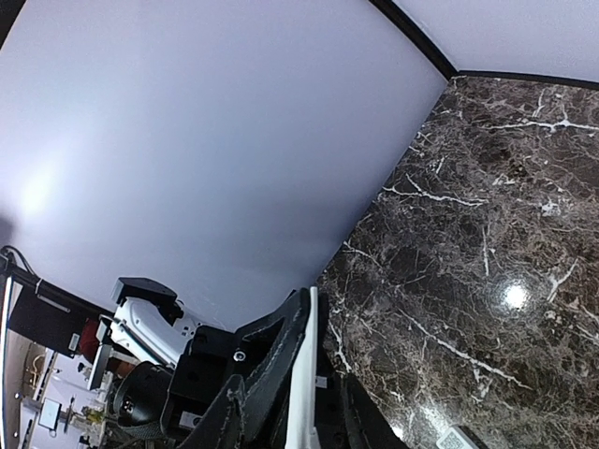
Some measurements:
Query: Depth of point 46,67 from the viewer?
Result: 47.7 cm
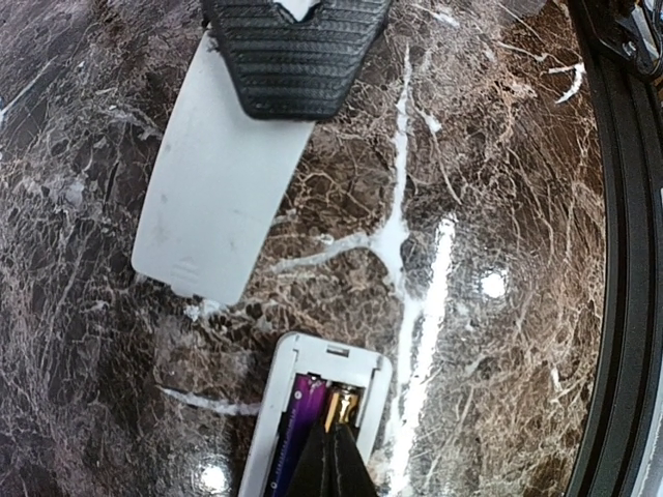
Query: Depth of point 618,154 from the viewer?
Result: 14.9 cm
